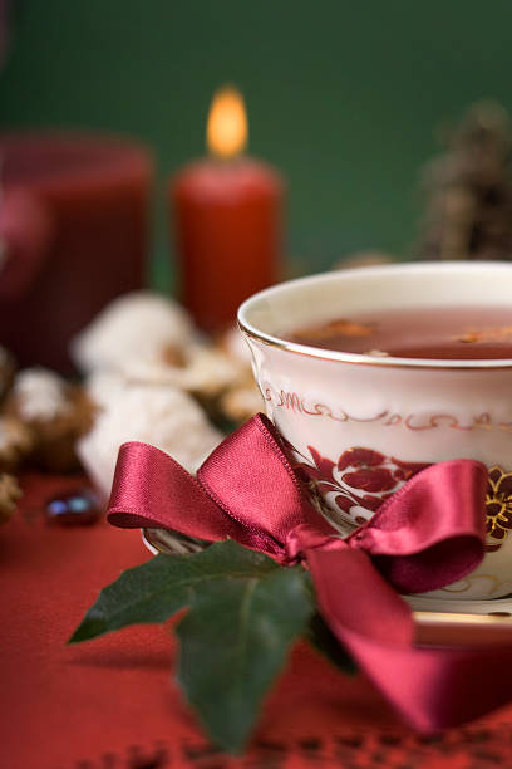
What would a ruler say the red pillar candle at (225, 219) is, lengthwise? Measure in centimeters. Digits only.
10.3

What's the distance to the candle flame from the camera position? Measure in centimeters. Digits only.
64.0

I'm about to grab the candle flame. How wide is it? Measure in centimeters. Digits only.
1.6

